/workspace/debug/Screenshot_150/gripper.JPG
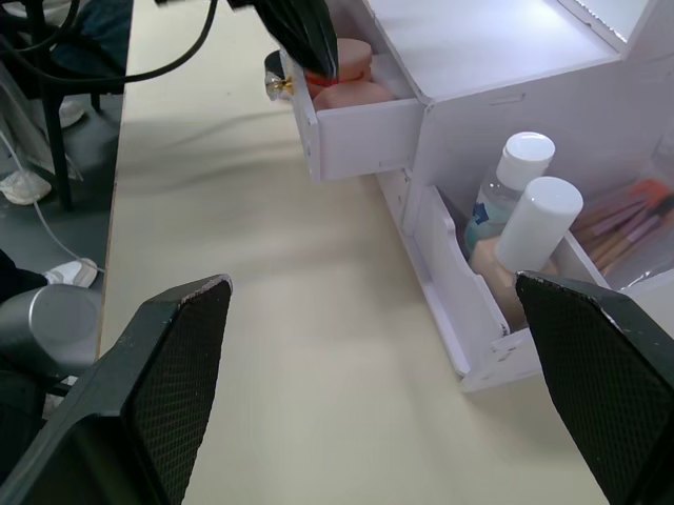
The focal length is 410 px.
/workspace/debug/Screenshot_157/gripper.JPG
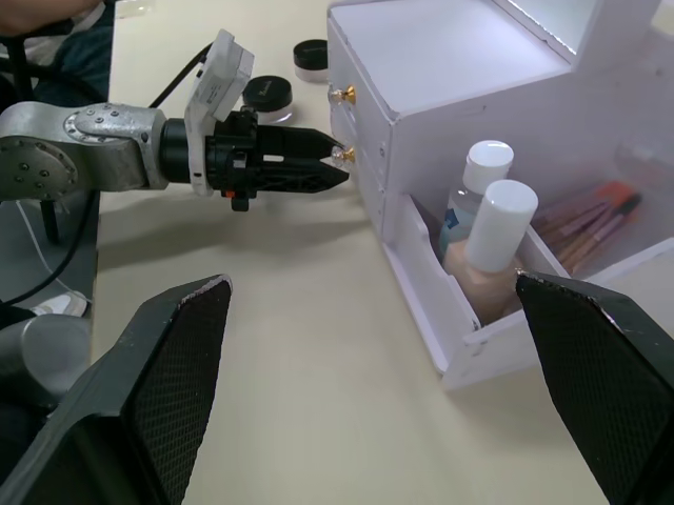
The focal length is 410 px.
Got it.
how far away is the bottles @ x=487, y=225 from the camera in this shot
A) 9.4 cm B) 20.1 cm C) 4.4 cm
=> B
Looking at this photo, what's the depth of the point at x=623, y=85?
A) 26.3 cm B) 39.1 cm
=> A
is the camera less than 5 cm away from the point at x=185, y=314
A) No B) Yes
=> A
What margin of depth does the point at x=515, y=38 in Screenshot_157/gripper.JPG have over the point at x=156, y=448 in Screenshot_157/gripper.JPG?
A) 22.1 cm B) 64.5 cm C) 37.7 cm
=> A
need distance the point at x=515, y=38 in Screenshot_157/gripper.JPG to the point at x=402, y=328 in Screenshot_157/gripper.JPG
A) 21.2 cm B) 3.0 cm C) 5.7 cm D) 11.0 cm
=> A
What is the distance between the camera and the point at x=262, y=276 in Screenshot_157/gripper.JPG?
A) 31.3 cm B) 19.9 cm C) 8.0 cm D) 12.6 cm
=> A
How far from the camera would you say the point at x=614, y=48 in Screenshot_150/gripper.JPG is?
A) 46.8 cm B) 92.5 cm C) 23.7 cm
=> C
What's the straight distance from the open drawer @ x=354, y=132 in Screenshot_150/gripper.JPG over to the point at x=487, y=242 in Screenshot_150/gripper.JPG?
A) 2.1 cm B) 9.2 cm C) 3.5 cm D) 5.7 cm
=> B
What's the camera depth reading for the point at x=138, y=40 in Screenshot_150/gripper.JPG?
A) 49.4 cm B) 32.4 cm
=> A
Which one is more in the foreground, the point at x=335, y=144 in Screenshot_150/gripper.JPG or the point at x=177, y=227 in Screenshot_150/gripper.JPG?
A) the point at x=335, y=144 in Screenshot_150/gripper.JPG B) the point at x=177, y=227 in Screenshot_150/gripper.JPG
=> A
